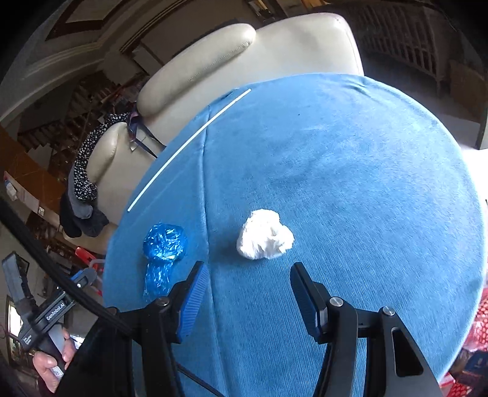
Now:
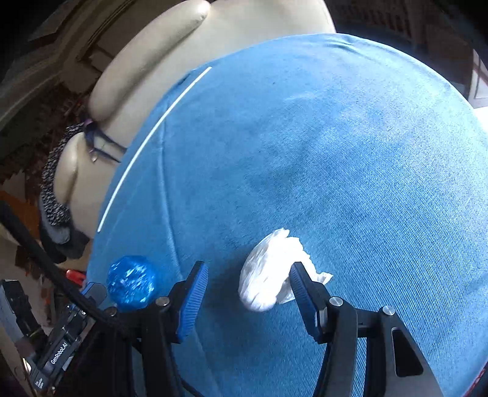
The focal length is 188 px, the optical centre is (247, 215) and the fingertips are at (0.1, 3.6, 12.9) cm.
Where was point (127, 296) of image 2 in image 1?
[161, 250]
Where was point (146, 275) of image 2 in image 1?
[180, 237]
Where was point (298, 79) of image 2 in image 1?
[316, 114]
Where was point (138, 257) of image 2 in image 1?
[174, 225]
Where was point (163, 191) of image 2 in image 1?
[201, 183]
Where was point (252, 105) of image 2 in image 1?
[280, 129]
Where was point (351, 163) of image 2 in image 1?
[339, 176]
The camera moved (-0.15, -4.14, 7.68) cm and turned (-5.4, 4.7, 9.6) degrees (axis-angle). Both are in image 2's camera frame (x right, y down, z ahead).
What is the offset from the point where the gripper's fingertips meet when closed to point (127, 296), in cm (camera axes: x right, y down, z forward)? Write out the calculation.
Same point in image 1: (161, 250)
Lens distortion: too large to triangulate
Depth ≈ 16.4 cm
Right of the camera ≈ -13.3 cm
Down from the camera ≈ 9.0 cm
Offset = (right, down, depth) - fingertips = (-13.3, 9.0, 16.4) - (0.1, 3.6, 12.9) = (-13.4, 5.4, 3.5) cm
Would the fingertips close on that exact spot? no
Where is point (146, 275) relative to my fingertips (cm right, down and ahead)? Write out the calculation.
Same point in image 1: (180, 237)
Lens distortion: too large to triangulate
Depth ≈ 18.5 cm
Right of the camera ≈ -11.6 cm
Down from the camera ≈ 6.9 cm
Offset = (right, down, depth) - fingertips = (-11.6, 6.9, 18.5) - (0.1, 3.6, 12.9) = (-11.7, 3.3, 5.6) cm
Would the fingertips close on that exact spot? no
